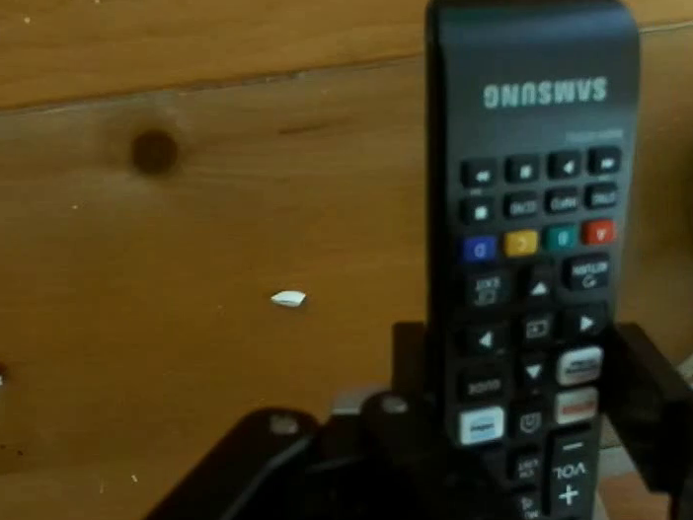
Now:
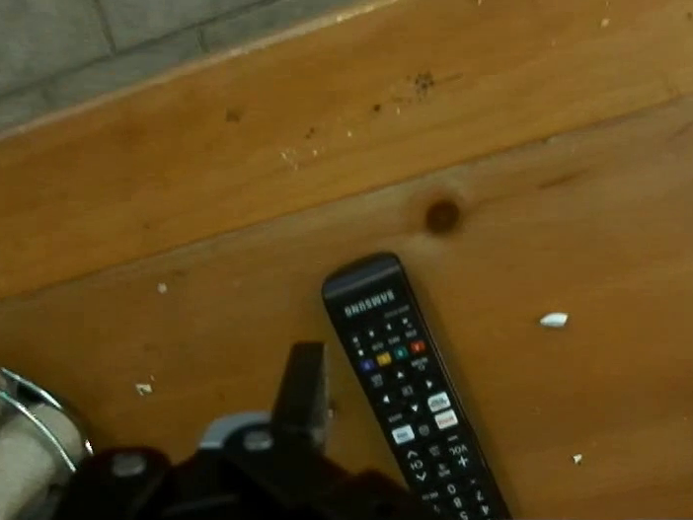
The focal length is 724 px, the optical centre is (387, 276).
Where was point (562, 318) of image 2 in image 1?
[298, 297]
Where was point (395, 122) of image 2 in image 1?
[93, 15]
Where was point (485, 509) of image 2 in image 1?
hidden
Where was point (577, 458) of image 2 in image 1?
hidden
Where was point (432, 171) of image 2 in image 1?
[142, 90]
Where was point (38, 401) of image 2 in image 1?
out of view
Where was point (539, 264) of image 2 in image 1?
[272, 231]
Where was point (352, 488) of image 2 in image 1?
on the gripper
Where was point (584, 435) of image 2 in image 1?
hidden
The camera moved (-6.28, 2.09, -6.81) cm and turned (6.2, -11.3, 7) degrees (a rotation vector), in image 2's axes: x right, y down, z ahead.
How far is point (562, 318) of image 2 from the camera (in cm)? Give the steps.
In image 1: (298, 297)
Lens distortion: small
Corrected for the turn = (298, 297) rotated by (-6.2, 11.3, -7) degrees = (449, 378)
Shift in x = 449 − 562 = -113 px
Pixels from centre = 449 − 387 = 62 px
Depth = (focal length × move right − pixels from centre × move ahead) ÷ shift = (724 × (-6.28) − 62 × (-6.81)) ÷ (-113) = (-4546.72 − (-422.22)) ÷ (-113) = -4124.5 ÷ (-113) = 36.5 cm
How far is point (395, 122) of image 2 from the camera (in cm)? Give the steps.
In image 1: (93, 15)
Lens distortion: small
Corrected for the turn = (93, 15) rotated by (-6.2, 11.3, -7) degrees = (233, 139)
Shift in x = 233 − 395 = -162 px
Pixels from centre = 233 − 387 = -154 px
Depth = (focal length × move right − pixels from centre × move ahead) ÷ shift = (724 × (-6.28) − (-154) × (-6.81)) ÷ (-162) = (-4546.72 − 1048.74) ÷ (-162) = -5595.46 ÷ (-162) = 34.5 cm
